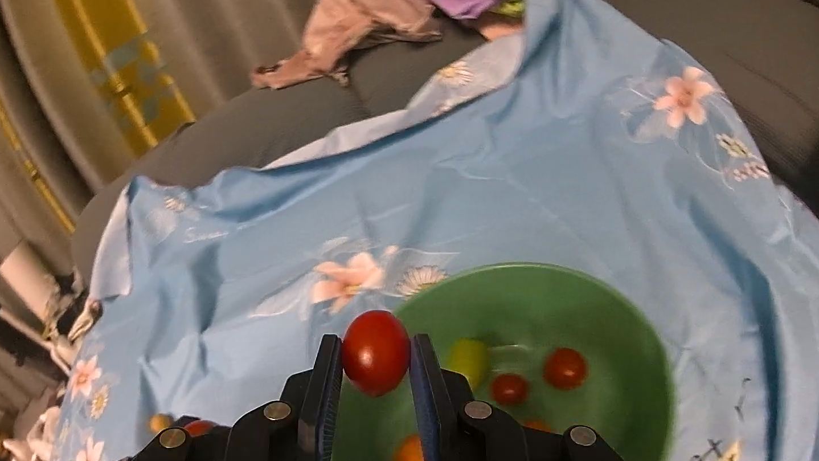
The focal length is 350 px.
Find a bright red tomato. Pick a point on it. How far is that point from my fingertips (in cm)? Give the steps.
Where the fingertips would meet: at (379, 351), depth ≈ 12.9 cm
Bright red tomato: at (376, 342), depth ≈ 11.3 cm
Ahead = object depth − fingertip depth = 11.3 − 12.9 = -1.6 cm
Right of the fingertips ≈ -0.1 cm
Down from the fingertips ≈ -0.7 cm
Straight-line distance = √(ahead² + right² + down²) = √((-1.6)² + (-0.1)² + (-0.7)²) = 1.7 cm
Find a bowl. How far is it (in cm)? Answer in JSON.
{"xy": [524, 309], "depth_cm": 24.5}
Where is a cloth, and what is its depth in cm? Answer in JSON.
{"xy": [363, 11], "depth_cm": 52.2}
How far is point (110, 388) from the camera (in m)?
0.415
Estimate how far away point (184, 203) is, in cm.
60.1
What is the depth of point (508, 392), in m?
0.220
